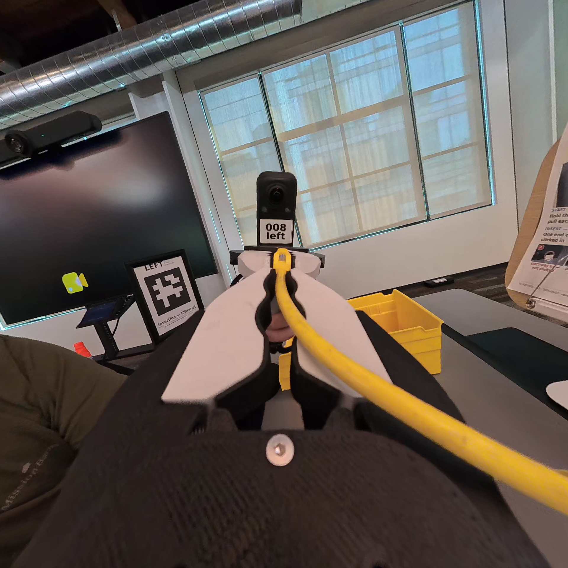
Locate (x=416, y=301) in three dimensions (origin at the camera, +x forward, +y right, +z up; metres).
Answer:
(0.737, 0.411, -0.053)

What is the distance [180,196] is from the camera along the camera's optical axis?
1.450 meters

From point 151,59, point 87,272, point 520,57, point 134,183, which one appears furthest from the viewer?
point 520,57

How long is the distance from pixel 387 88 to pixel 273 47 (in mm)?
1284

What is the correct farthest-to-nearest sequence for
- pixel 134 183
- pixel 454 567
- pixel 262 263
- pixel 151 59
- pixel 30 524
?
pixel 151 59 > pixel 134 183 > pixel 30 524 > pixel 262 263 > pixel 454 567

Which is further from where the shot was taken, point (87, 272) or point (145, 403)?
point (87, 272)

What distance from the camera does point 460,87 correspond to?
8.419 ft

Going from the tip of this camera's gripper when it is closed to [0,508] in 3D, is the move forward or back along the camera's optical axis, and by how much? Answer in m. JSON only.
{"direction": "forward", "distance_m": 0.125}

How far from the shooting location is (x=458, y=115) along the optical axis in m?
2.622

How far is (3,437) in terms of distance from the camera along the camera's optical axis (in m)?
0.285

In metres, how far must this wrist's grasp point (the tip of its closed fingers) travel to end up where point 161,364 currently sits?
0.086

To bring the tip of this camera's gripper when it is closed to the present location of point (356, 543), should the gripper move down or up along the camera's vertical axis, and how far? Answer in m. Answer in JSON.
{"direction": "down", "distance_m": 0.049}

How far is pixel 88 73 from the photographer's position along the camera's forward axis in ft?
6.573

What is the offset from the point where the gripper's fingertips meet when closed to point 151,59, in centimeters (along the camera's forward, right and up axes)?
(184.0, -110.6, 186.2)

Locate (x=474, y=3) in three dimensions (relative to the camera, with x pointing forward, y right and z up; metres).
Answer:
(2.385, 1.905, 2.805)

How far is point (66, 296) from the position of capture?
1.648m

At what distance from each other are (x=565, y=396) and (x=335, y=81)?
331.6 centimetres

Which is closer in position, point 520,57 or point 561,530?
point 561,530

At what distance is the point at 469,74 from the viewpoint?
253.8 centimetres

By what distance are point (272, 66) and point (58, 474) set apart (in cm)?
349.3

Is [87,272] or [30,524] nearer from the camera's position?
[30,524]

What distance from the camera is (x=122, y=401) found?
0.207 ft

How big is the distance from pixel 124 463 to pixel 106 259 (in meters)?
1.902

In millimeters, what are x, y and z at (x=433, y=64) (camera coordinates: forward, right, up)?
(2539, 1597, 2334)

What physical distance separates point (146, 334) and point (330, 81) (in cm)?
364.2

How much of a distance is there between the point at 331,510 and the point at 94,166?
196.1cm

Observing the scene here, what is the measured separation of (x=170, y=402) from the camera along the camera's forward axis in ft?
0.207
